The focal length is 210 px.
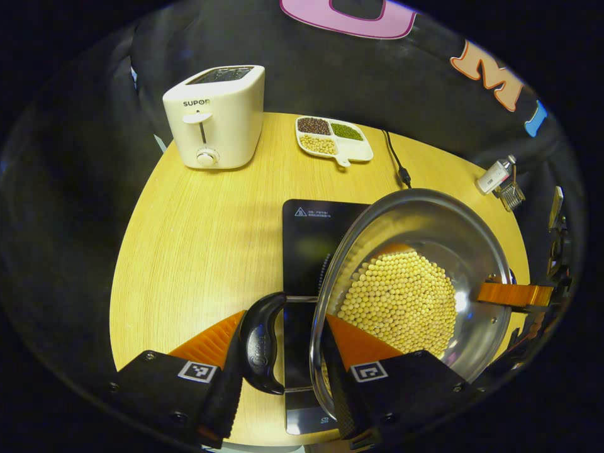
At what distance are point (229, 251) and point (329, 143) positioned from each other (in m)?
0.292

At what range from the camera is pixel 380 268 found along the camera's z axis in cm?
19.8

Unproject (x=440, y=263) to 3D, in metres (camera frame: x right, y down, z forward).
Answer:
(0.179, 0.053, 0.211)

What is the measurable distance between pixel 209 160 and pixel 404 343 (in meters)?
0.359

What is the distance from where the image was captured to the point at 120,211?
1.314 feet

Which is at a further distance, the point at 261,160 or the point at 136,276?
the point at 261,160

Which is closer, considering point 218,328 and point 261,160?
point 218,328

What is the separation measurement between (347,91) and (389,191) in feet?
0.915

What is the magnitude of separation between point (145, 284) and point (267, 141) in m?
0.337

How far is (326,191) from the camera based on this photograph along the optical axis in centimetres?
31.1

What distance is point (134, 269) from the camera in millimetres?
179

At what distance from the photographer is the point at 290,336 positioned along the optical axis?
158 millimetres

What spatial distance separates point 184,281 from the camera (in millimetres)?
194

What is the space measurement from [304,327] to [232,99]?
0.289 meters

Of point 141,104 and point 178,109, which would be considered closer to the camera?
point 178,109

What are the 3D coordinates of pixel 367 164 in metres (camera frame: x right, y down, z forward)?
(0.131, -0.139, 0.369)

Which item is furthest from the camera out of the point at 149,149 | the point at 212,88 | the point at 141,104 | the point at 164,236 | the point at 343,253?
the point at 149,149

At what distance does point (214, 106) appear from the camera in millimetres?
182

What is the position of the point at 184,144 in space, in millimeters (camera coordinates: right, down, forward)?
(-163, -134, 227)

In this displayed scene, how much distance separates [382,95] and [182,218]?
19.66 inches

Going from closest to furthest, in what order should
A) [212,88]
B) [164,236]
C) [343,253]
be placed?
[343,253] < [212,88] < [164,236]

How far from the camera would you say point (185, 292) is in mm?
188

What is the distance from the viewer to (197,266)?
207 millimetres
